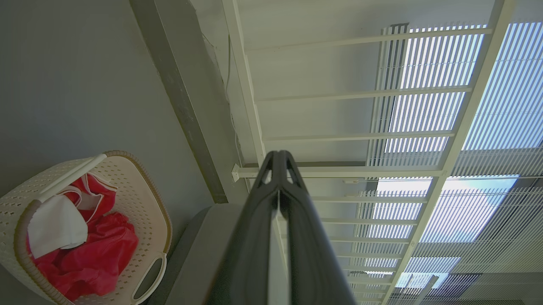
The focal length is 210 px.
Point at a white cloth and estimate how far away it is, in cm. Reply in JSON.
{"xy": [57, 225], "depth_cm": 32.1}
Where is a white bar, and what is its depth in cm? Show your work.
Location: (376, 93)
Endpoints: (255, 101), (470, 87)
Size in pixels = sqrt((470 - 255)^2 + (101 - 87)^2) = 215 px
Actual size: about 76.6 cm
Depth = focal length * actual size / size in pixels = 210 * 76.6 / 215 = 74.8 cm
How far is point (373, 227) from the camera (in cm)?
123.7
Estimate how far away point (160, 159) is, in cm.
65.0
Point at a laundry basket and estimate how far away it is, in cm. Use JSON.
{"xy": [138, 203], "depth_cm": 46.4}
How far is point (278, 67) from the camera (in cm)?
93.0
